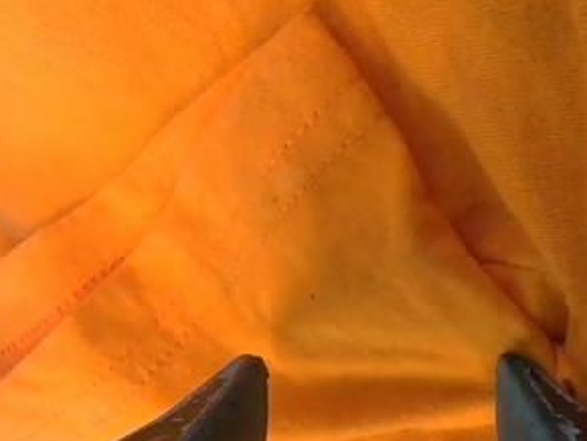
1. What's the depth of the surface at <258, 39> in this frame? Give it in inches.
5.3 in
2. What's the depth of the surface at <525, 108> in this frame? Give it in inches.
4.0 in
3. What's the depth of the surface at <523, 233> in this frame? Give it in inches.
4.7 in
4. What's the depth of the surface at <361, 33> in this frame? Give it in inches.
4.8 in
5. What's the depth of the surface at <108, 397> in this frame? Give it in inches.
6.5 in
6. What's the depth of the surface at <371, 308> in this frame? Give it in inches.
5.3 in
